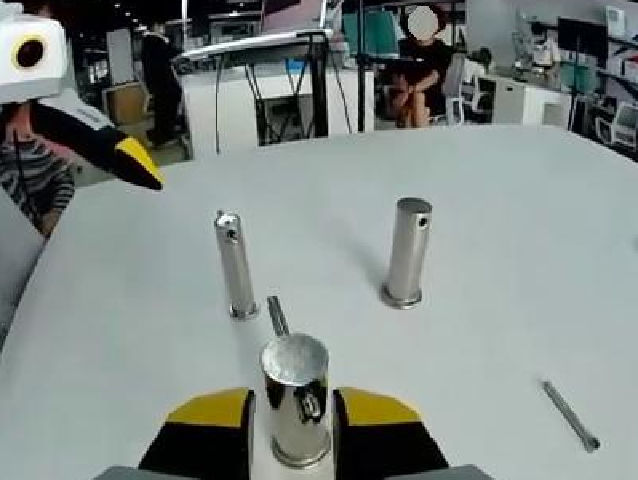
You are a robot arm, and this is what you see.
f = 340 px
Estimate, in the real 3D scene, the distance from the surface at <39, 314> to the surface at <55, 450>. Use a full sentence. The surface at <55, 450> lies at a distance from the surface at <39, 314> of about 12.3 centimetres.
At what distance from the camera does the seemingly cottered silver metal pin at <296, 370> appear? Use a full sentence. The distance from the camera to the seemingly cottered silver metal pin at <296, 370> is 9.0 centimetres.
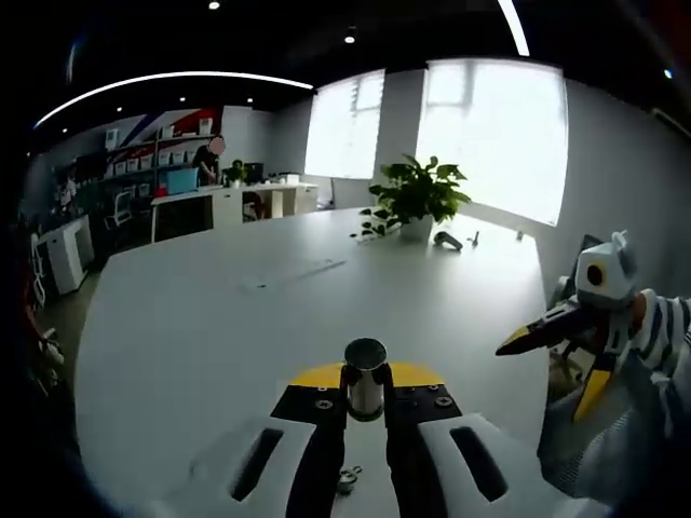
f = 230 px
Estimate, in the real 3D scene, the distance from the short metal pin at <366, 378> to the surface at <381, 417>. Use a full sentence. The surface at <381, 417> lies at a distance from the short metal pin at <366, 378> of about 18.2 centimetres.
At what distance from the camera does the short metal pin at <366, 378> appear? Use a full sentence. The distance from the camera to the short metal pin at <366, 378> is 10.0 centimetres.
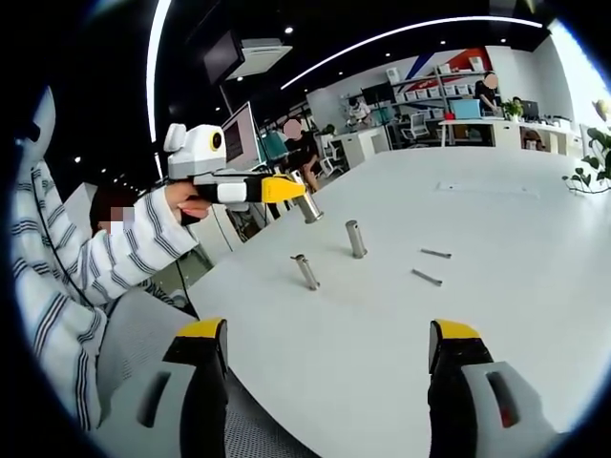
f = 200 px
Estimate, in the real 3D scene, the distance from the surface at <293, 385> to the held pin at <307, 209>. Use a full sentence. The held pin at <307, 209> lies at a distance from the surface at <293, 385> of about 20.4 centimetres.
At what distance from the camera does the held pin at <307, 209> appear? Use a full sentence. The distance from the camera to the held pin at <307, 209> is 23.4 centimetres.
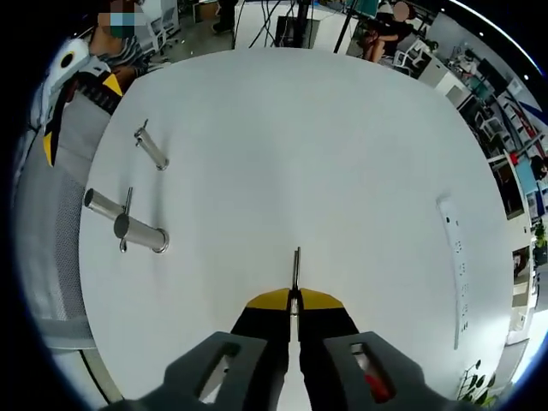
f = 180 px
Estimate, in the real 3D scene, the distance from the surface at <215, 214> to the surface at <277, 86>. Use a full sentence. The surface at <277, 86> lies at a distance from the surface at <215, 214> of about 23.0 centimetres.
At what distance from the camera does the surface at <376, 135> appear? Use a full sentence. The distance from the camera to the surface at <376, 135> is 24.0 centimetres.
